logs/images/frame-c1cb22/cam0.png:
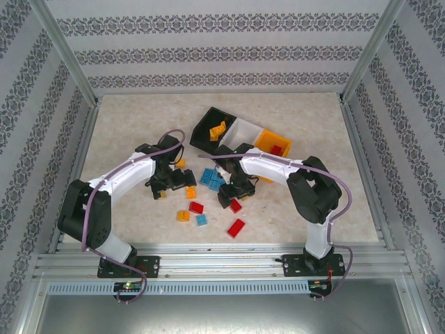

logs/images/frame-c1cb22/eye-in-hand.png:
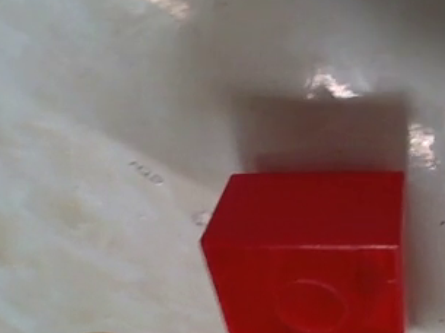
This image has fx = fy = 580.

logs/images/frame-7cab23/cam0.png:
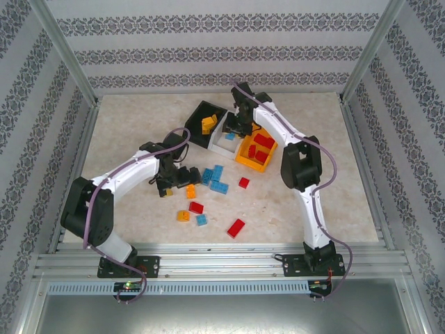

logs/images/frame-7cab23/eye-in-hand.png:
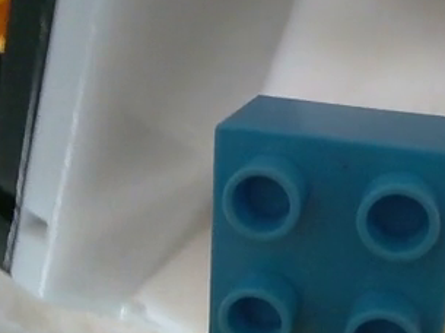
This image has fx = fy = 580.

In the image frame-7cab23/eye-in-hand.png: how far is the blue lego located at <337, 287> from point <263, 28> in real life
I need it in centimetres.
Around 8.8 cm, point to point.
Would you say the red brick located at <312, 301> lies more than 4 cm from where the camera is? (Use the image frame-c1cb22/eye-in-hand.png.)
yes
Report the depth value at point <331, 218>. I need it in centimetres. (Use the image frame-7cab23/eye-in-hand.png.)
That's 7.1 cm.
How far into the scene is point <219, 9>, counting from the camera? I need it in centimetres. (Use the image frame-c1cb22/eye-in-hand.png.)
Around 9.4 cm.
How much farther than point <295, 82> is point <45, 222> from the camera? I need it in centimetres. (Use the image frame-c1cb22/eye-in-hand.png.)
Point <45, 222> sits 3.9 cm further back.
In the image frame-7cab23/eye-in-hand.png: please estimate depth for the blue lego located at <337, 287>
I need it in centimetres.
The depth is 7.3 cm.
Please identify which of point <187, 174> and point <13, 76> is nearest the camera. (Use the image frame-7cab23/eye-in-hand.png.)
That's point <13, 76>.
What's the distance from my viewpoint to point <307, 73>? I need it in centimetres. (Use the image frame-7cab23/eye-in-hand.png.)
Depth: 16.1 cm.
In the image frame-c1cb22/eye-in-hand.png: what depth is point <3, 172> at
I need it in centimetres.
The camera is 13.1 cm from point <3, 172>.
